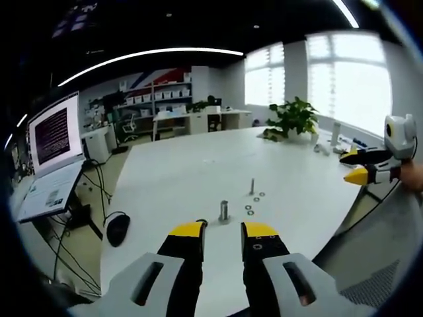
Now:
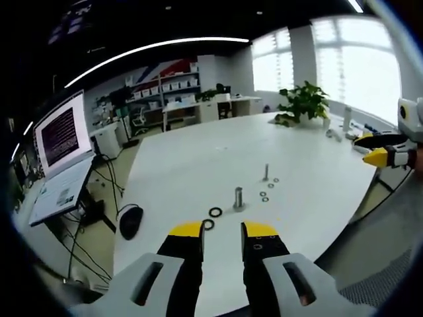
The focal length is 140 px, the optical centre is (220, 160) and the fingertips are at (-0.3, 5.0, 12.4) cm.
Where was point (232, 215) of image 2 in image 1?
[218, 227]
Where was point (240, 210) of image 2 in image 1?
[225, 222]
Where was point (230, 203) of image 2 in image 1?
[216, 215]
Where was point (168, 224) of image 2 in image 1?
[157, 232]
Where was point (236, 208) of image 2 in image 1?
[221, 220]
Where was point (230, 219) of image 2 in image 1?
[216, 231]
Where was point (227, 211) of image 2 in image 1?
[213, 223]
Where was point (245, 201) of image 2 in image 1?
[230, 214]
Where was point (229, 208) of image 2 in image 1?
[215, 220]
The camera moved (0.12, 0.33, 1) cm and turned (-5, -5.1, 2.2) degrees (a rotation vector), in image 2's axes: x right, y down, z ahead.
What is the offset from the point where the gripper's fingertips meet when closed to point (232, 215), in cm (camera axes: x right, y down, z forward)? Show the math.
In image 1: (218, 227)
Lens distortion: small
With the camera's turn undone = (218, 227) rotated by (5, 5.1, -2.2) degrees = (233, 213)
Shift in y = 213 − 215 = -2 px, too small to triangulate
Depth by eye ≈ 33.7 cm
Right of the camera ≈ 3.1 cm
Down from the camera ≈ 13.9 cm
From the fingertips = (right, down, depth) − fingertips = (3.1, 13.9, 33.7) − (-0.3, 5.0, 12.4) = (3.4, 8.9, 21.3) cm
Between the fingers? no
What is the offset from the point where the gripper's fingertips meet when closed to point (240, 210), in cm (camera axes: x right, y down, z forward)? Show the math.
In image 1: (225, 222)
Lens distortion: small
With the camera's turn undone = (225, 222) rotated by (5, 5.1, -2.2) degrees = (239, 208)
Shift in y = 208 − 210 = -2 px, too small to triangulate
Depth by eye ≈ 34.9 cm
Right of the camera ≈ 5.1 cm
Down from the camera ≈ 13.0 cm
From the fingertips = (right, down, depth) − fingertips = (5.1, 13.0, 34.9) − (-0.3, 5.0, 12.4) = (5.4, 8.0, 22.5) cm
Between the fingers? no
